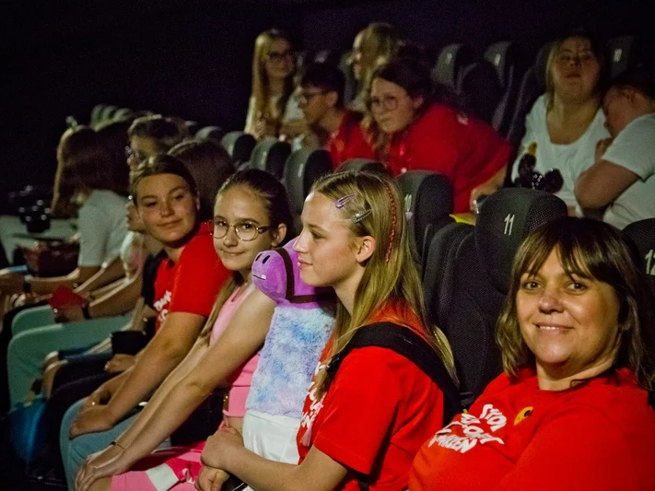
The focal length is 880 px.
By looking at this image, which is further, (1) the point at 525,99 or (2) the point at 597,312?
(1) the point at 525,99

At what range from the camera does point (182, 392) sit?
2.03 metres

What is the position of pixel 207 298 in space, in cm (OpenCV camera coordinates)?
(-32, 14, 235)

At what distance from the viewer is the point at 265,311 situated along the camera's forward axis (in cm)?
192

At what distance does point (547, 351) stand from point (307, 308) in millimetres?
631

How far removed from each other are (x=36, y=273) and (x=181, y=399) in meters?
2.05

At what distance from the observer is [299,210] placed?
3.08 metres

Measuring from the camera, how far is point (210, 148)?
2.73 metres

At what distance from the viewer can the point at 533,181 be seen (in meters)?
3.24

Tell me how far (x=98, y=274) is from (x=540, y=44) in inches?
99.9

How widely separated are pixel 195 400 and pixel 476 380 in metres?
0.65

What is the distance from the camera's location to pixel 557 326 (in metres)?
1.29

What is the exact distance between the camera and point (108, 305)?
320cm

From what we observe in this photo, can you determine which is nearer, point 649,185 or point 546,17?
point 649,185

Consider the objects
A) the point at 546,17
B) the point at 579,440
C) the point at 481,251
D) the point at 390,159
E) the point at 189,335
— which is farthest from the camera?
the point at 546,17

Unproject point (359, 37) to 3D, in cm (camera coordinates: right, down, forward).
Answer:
(16, -100, 425)

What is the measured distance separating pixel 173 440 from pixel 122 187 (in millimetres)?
1509

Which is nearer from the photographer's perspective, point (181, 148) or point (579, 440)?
point (579, 440)

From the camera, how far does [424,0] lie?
5178 mm

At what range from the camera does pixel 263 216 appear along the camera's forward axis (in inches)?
82.4

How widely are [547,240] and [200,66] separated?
5764 mm

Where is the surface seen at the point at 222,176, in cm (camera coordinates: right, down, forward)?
(-32, -21, 271)

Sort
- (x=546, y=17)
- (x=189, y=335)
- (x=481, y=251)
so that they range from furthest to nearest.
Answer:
(x=546, y=17)
(x=189, y=335)
(x=481, y=251)
